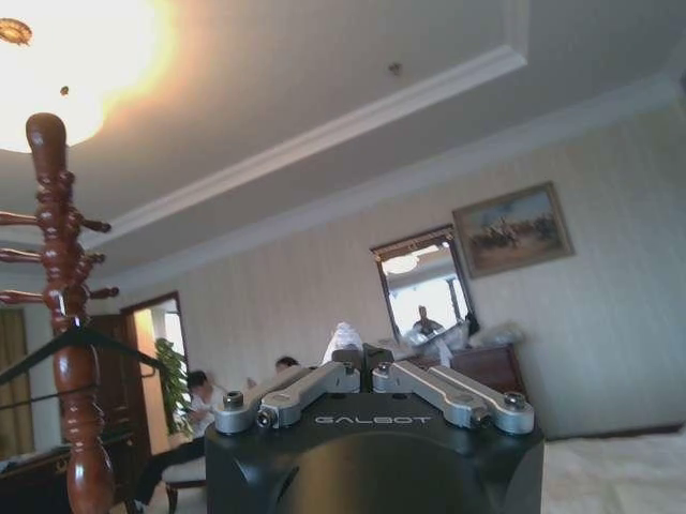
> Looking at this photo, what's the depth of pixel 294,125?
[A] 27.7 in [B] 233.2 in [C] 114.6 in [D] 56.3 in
C
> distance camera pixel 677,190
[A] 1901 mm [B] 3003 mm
B
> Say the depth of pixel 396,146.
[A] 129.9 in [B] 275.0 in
A
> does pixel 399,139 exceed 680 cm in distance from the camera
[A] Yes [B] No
B
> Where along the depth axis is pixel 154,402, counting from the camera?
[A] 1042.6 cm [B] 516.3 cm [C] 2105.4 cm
B
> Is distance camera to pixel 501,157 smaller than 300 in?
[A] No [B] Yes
B
